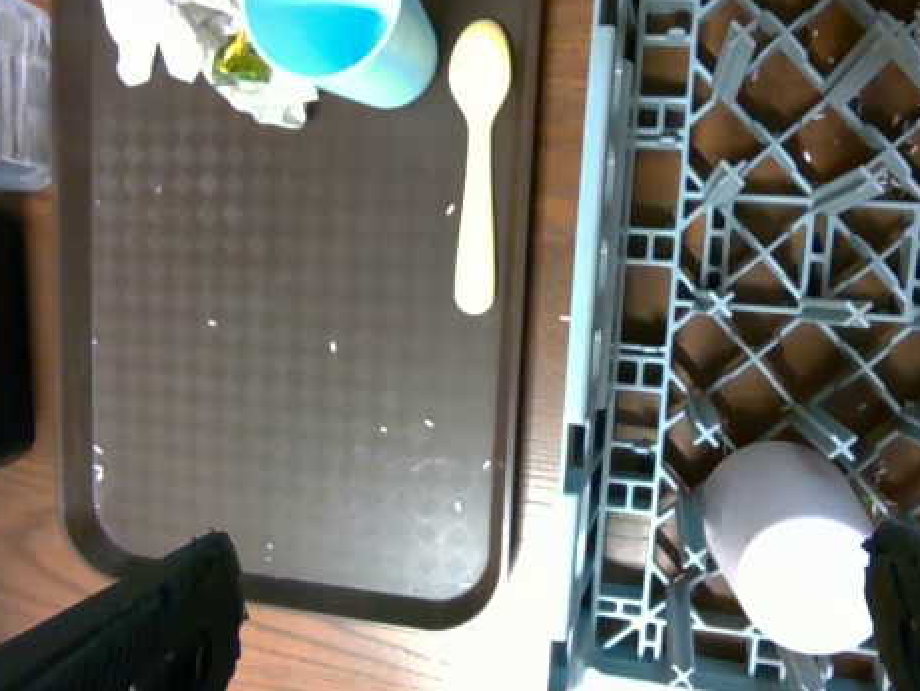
Q: In the wrist camera image, what side-to-side and up-down translation aligns the tool tip with the yellow spoon at (481,52)? [inches] No need to be exact. Say it as you would aloud.
A: Left by one inch; up by three inches.
Q: Does reaching the brown tray at (260,238) mean moving the hand left or right?
A: Left.
Q: From where this photo was taken, how far away is the brown tray at (260,238)? [inches] No need to be exact. Say it as you would aloud.
A: Fifteen inches.
Q: how far do the fingers have to go forward to get to the yellow spoon at (481,52)
[inches] No need to be exact. Say it as you would aloud.
A: Twelve inches.
